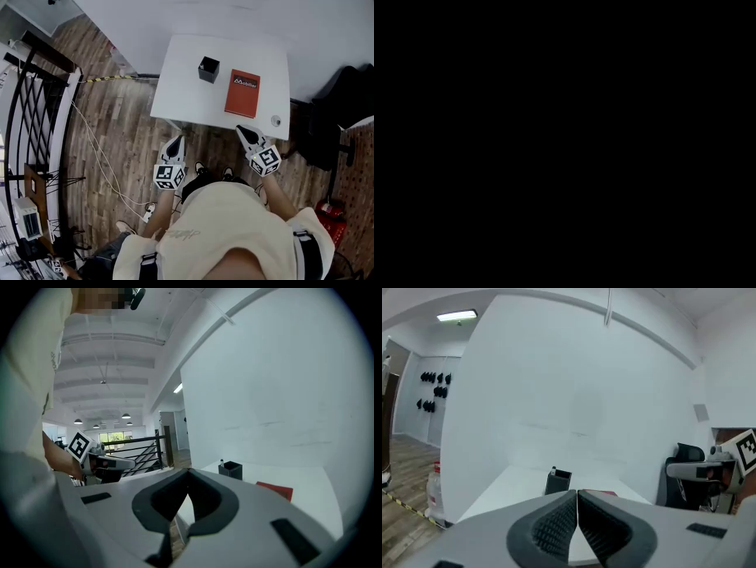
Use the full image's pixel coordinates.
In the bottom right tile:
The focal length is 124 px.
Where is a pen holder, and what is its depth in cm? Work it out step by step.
Location: (556, 481)
Opposite edges: (547, 480), (569, 484)
Size in the image = √((569 − 547)² + (484 − 480)²) = 22 px
True size ≈ 8.6 cm
Distance from the camera = focal length × true size ÷ size in the image = 124 × 8.6 ÷ 22 = 48.5 cm
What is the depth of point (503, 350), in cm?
70.0
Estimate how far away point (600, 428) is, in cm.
84.9
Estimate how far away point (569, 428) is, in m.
0.804
